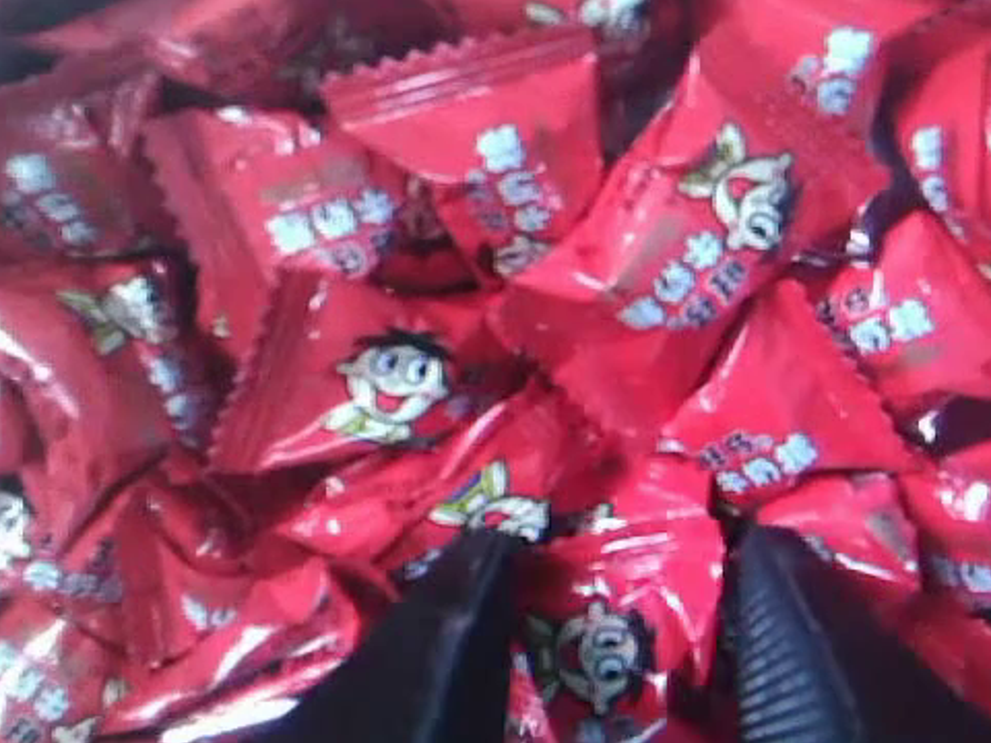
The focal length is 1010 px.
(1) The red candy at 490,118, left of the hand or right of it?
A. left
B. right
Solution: A
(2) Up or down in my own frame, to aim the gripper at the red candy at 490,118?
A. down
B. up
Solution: B
